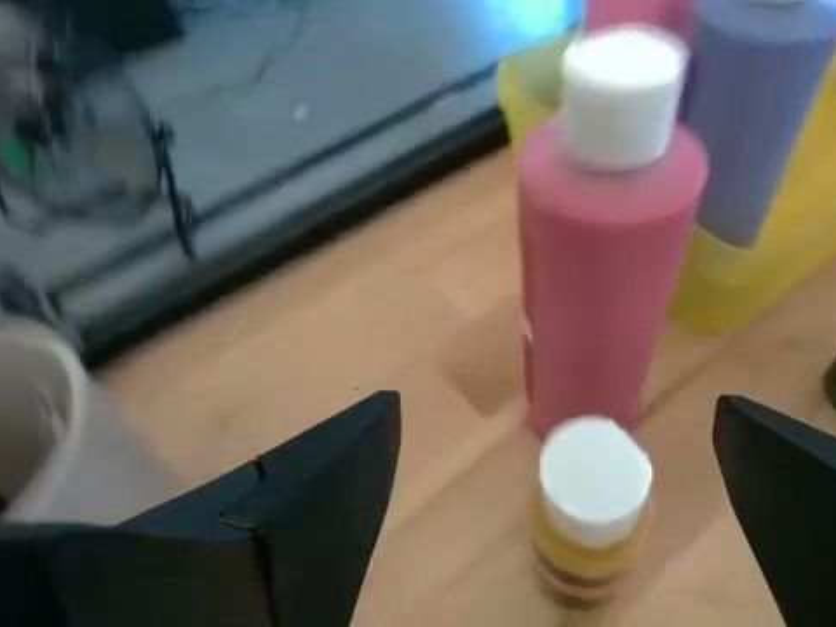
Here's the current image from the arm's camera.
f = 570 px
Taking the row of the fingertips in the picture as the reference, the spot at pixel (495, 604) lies below it.
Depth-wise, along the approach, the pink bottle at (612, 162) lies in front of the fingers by 42 mm.
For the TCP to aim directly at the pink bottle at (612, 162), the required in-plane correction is 16 mm right and 45 mm up.
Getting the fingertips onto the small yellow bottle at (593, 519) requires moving 10 mm right, 32 mm down and 9 mm forward.
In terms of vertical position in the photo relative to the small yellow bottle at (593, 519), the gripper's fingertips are further up.
